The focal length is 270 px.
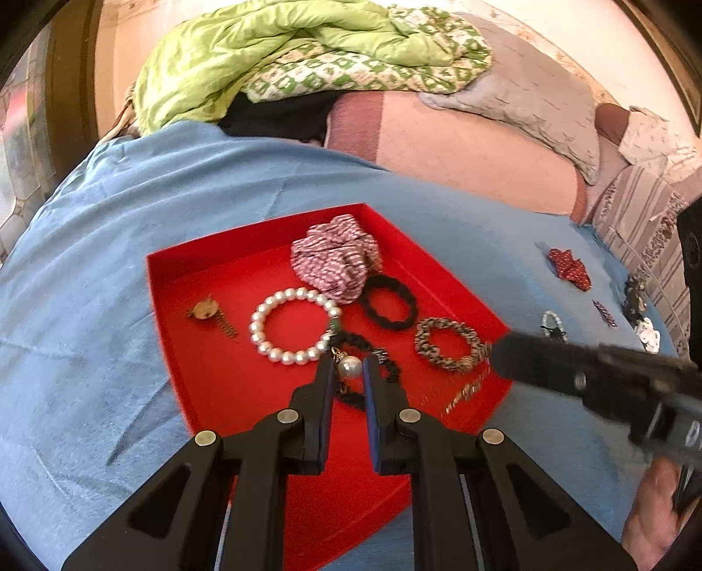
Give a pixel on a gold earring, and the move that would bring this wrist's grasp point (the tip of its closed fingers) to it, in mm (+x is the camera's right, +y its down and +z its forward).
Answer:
[206,310], offset (-107, -22, 52)

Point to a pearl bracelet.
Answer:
(294, 330)

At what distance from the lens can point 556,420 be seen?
0.178 meters

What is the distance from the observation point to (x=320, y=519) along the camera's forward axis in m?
0.111

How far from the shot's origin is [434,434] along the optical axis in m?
0.069

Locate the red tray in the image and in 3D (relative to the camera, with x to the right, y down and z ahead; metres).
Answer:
(176, 280), at (-0.151, -0.011, 0.201)

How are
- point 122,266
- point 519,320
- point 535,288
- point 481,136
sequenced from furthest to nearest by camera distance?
1. point 481,136
2. point 535,288
3. point 519,320
4. point 122,266

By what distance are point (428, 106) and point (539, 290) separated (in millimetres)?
436

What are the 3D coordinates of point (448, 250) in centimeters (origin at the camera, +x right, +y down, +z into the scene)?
(12.9, -5.6, 33.1)

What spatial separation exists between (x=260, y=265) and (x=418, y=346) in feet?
0.505

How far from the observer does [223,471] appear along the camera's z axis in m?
0.062

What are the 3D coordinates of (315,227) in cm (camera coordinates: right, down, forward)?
(-3.1, -6.1, 24.2)

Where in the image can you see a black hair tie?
(388, 303)

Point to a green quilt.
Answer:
(271, 57)

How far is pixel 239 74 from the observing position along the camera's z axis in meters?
0.387

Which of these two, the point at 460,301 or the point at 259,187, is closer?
the point at 460,301

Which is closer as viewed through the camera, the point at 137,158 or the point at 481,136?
the point at 137,158

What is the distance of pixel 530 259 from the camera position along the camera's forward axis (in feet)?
1.213

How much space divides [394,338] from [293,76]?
53.3cm

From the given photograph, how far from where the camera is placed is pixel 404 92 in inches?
17.99

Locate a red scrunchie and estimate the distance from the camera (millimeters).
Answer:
(567, 263), 348 millimeters

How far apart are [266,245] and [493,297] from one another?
255 millimetres

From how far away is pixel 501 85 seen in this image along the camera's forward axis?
1.349 feet
